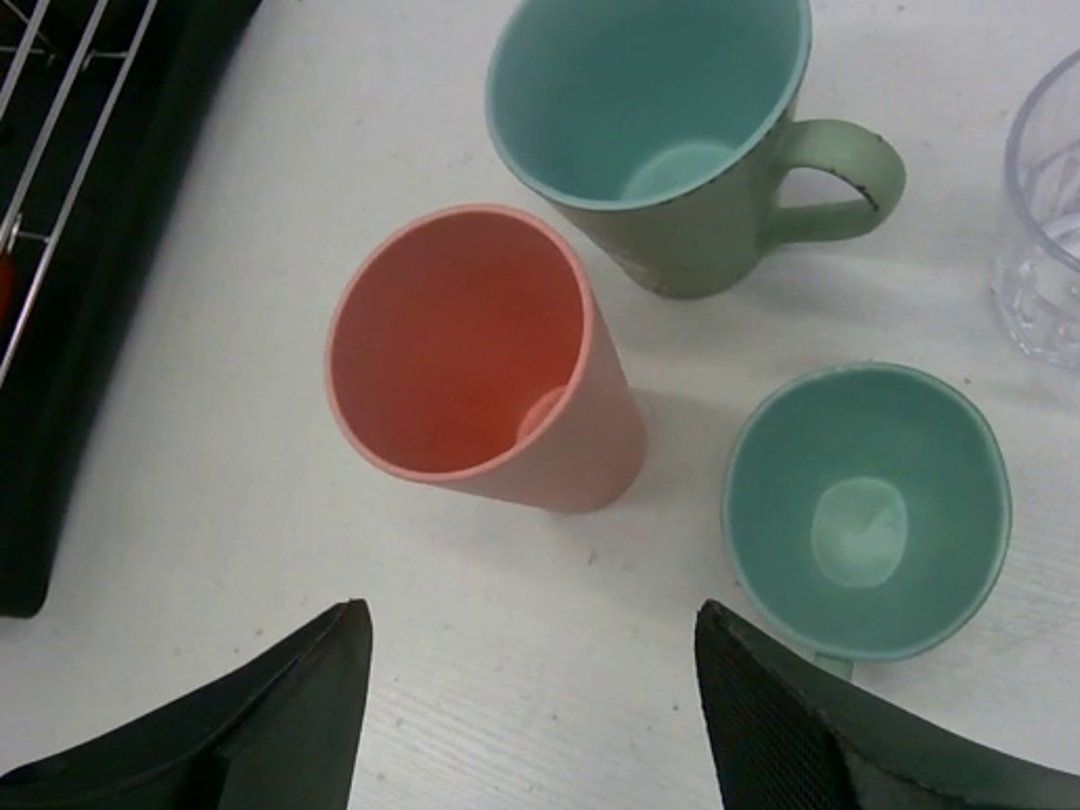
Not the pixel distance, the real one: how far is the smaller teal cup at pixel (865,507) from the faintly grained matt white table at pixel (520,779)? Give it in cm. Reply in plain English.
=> The distance from the smaller teal cup at pixel (865,507) to the faintly grained matt white table at pixel (520,779) is 17.6 cm.
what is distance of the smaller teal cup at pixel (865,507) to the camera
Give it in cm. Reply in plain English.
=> The smaller teal cup at pixel (865,507) is at a depth of 30.9 cm.
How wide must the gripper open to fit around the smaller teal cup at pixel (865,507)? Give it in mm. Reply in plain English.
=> The real-world width of the smaller teal cup at pixel (865,507) is close to 85 mm.
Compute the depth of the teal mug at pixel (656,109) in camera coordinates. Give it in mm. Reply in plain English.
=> The teal mug at pixel (656,109) appears at a camera distance of 336 mm.
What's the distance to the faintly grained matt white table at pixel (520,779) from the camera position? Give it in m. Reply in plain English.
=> The faintly grained matt white table at pixel (520,779) sits 0.341 m from the camera.
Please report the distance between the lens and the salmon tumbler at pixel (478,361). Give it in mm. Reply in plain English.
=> The salmon tumbler at pixel (478,361) lies at roughly 319 mm from the camera.
